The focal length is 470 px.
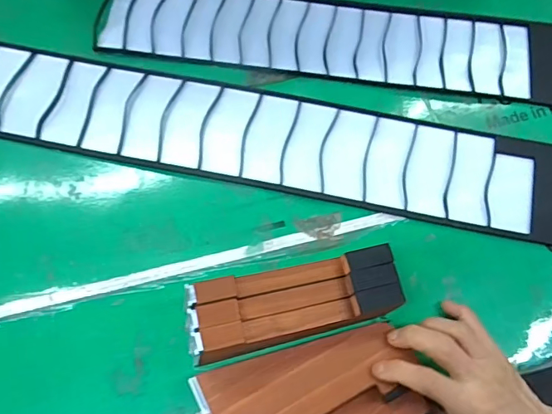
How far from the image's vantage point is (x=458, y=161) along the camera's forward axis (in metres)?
0.421

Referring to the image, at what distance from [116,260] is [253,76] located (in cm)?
21.2

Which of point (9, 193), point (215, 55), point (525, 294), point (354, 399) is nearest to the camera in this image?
point (354, 399)

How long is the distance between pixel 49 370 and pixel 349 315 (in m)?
0.235

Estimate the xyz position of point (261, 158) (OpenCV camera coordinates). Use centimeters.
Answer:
(-1.1, -4.3, 42.8)

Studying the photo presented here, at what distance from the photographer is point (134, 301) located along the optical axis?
15.29 inches

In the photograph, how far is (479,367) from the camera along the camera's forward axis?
315 millimetres

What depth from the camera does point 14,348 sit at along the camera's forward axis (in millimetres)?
377

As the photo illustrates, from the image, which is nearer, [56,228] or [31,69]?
[56,228]

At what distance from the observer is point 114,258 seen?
1.324 feet

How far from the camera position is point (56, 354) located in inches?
14.71

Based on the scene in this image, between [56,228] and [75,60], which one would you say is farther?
[75,60]

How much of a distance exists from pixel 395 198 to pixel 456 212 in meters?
0.055

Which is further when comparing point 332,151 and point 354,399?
point 332,151

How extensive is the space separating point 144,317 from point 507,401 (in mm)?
280

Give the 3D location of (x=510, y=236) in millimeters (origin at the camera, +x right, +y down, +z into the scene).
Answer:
(205, 26, 392)

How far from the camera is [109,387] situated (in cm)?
36.5

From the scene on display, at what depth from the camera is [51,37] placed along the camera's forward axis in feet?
1.604

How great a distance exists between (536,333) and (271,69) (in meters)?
0.338

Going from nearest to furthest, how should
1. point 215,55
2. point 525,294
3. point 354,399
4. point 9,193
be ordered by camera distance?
point 354,399
point 525,294
point 9,193
point 215,55

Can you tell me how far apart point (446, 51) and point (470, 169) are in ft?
0.428

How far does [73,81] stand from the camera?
46.7 cm

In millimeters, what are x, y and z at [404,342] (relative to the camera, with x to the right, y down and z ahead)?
(93, 98, 327)
